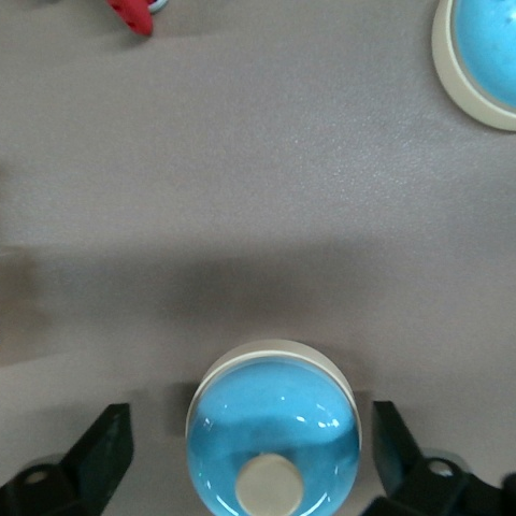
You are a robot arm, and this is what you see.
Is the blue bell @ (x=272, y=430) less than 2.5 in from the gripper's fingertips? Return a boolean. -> True
